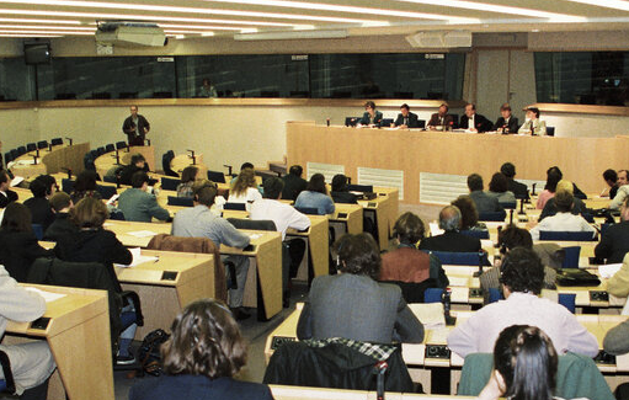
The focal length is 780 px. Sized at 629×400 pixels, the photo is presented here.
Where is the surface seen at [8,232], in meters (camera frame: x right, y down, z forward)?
(-2.25, 0.24, 5.92)

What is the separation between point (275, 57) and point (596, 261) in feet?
47.1

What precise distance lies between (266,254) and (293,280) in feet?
5.71

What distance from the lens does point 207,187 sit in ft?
24.6

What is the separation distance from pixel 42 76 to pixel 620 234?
19.7 m

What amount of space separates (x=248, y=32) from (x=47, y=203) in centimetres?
968

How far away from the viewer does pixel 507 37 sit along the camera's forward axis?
16.5 metres

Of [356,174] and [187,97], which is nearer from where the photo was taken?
[356,174]

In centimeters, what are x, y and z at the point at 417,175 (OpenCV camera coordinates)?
(195, -46, 1456)

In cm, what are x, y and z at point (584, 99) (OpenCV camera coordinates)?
(556, -209, 1581)

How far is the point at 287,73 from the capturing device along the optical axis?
779 inches

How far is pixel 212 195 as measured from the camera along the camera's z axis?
7480 millimetres

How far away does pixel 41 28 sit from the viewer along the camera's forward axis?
50.7ft

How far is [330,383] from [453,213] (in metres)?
3.16

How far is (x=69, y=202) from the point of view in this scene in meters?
7.24

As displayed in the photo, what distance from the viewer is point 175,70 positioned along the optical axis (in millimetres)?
21238

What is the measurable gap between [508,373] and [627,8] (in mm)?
8625

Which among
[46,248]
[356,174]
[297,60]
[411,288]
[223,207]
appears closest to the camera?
[411,288]

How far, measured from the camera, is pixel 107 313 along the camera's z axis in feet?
17.0

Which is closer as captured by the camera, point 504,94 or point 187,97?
point 504,94

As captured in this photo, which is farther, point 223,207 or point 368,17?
point 368,17

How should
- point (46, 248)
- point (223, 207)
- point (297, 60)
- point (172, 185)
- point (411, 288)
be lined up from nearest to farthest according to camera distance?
point (411, 288) → point (46, 248) → point (223, 207) → point (172, 185) → point (297, 60)

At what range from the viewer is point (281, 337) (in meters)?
4.26
